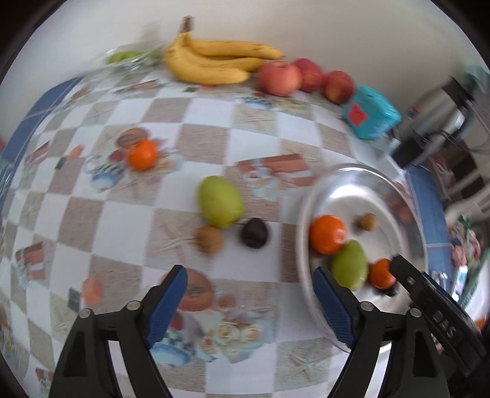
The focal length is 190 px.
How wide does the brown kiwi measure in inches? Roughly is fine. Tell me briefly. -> Maybe 1 inch.
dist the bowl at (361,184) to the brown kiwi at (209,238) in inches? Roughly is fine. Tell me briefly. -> Close to 8 inches.
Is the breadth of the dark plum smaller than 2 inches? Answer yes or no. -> yes
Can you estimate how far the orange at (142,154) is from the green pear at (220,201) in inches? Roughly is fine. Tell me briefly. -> Roughly 4 inches in a straight line.
